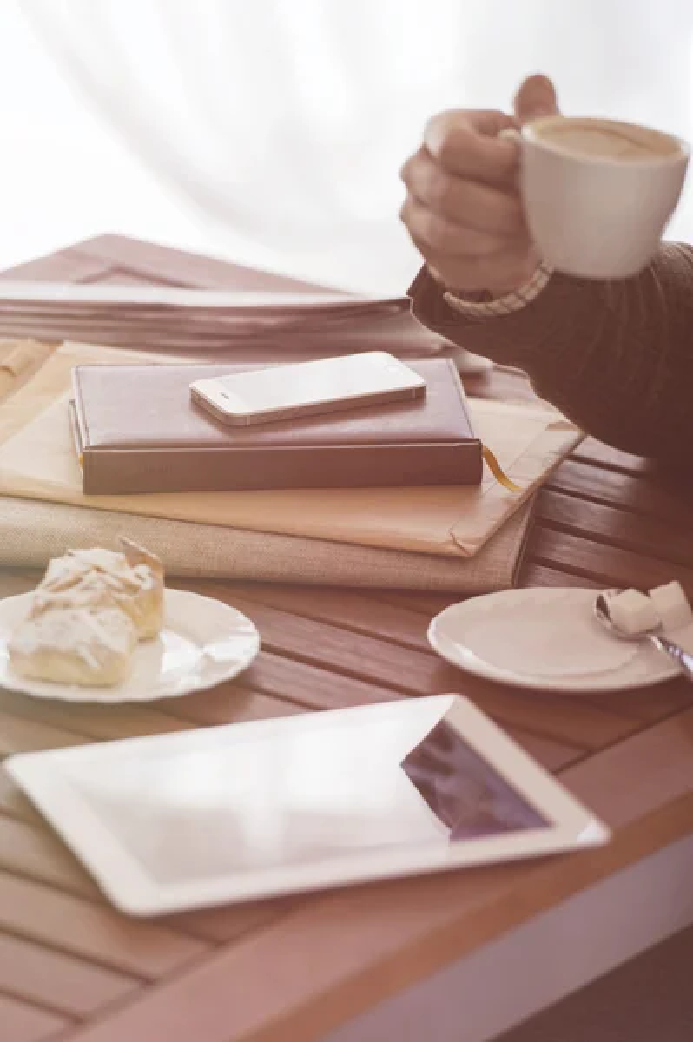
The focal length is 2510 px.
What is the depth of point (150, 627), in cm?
112.5
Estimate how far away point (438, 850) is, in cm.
99.9
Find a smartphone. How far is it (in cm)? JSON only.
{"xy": [308, 388], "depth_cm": 130.2}
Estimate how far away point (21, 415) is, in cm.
134.5
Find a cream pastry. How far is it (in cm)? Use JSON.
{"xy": [106, 584], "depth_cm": 111.7}
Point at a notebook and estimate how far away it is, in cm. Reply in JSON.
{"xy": [266, 455], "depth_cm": 125.4}
